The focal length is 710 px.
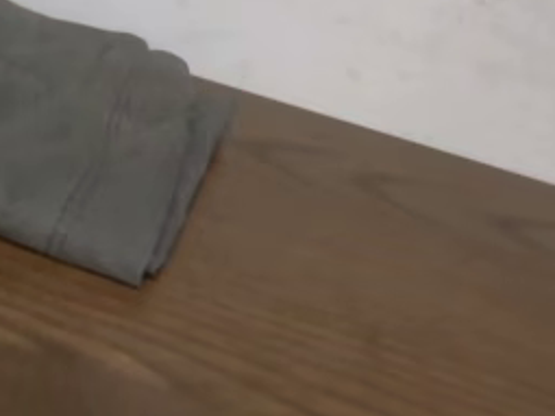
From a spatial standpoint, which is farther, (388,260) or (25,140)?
(388,260)

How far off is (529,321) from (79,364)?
0.272 meters

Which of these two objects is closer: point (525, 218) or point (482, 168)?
point (525, 218)

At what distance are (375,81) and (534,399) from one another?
11.82 inches

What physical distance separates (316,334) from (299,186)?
0.482 feet

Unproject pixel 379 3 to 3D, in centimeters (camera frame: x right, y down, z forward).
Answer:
(8.0, -16.1, 55.4)

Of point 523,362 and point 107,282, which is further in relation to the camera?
point 523,362

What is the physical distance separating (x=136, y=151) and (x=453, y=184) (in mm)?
264

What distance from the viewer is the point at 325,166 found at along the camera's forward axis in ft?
1.728

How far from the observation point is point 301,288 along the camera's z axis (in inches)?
15.65

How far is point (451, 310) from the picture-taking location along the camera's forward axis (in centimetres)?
42.0

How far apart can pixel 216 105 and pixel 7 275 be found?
0.239 meters

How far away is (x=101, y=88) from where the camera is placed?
0.459 m

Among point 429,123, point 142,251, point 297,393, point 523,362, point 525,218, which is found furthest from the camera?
point 429,123

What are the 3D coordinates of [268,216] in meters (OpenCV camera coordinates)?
(-0.005, 0.005, 0.449)

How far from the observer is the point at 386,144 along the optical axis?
59.0cm

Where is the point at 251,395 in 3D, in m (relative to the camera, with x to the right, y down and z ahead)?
(-0.012, 0.085, 0.323)

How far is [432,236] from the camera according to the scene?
0.487 metres

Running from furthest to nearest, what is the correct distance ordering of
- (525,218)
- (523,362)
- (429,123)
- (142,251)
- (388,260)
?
(429,123)
(525,218)
(388,260)
(523,362)
(142,251)

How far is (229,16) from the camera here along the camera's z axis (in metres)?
0.571

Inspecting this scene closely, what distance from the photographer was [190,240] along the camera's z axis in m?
0.407

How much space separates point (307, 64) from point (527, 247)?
22.6 cm

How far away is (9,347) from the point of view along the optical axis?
307 millimetres
